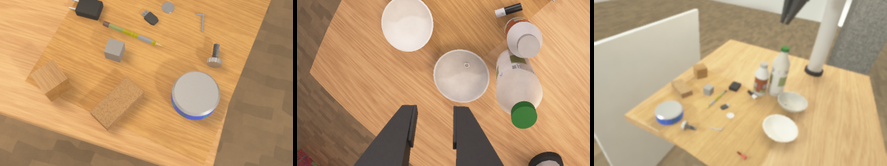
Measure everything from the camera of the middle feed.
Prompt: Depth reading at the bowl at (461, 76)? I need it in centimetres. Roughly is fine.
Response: Seen from the camera, the bowl at (461, 76) lies at a depth of 44 cm.

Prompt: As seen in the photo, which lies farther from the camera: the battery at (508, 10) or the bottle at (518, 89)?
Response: Between the battery at (508, 10) and the bottle at (518, 89), the one lying at greater depth is the battery.

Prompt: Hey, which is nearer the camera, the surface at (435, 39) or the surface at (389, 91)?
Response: Of the surface at (435, 39) and the surface at (389, 91), nearest the camera position is the surface at (435, 39).

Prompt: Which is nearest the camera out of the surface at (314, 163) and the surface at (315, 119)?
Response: The surface at (314, 163) and the surface at (315, 119) differ in depth, and the closer of them is the surface at (315, 119).

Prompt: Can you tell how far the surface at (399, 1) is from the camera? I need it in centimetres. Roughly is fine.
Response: Seen from the camera, the surface at (399, 1) lies at a depth of 39 cm.

